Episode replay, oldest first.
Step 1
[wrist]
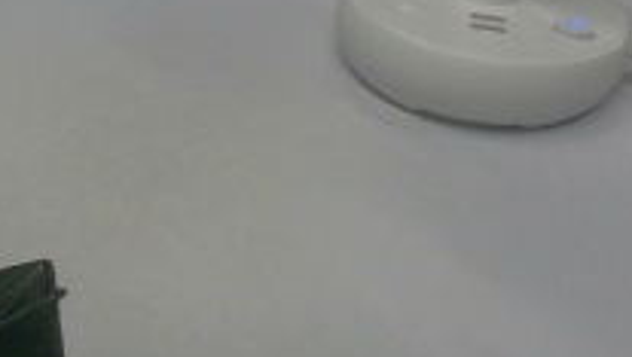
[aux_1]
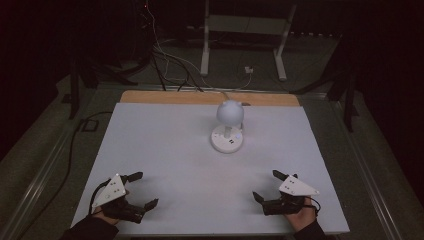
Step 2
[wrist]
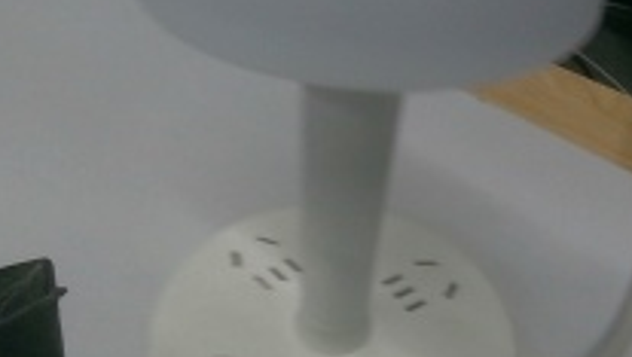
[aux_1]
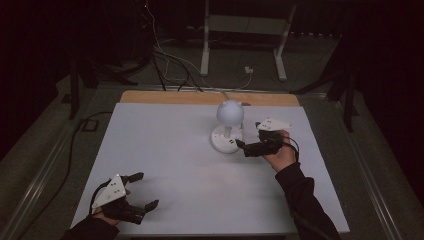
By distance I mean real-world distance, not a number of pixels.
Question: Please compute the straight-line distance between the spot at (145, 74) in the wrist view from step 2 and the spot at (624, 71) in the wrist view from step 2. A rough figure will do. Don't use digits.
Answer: one hundred sixty-five centimetres

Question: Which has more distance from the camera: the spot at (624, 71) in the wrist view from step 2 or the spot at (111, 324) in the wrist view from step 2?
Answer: the spot at (624, 71) in the wrist view from step 2

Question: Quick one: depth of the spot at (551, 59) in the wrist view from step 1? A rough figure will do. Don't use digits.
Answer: twenty-four centimetres

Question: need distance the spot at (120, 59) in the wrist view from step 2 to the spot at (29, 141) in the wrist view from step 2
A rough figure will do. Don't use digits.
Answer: eight centimetres

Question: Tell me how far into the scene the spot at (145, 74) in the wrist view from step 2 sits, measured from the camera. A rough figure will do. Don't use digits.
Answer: thirty-seven centimetres

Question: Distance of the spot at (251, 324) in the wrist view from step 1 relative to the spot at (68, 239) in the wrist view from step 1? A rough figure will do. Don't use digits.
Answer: six centimetres

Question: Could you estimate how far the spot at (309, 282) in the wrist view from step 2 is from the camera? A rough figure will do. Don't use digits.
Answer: eighteen centimetres

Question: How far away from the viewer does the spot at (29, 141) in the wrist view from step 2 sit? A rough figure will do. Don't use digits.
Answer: thirty-two centimetres

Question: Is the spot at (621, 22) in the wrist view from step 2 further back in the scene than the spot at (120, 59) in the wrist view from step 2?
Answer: yes

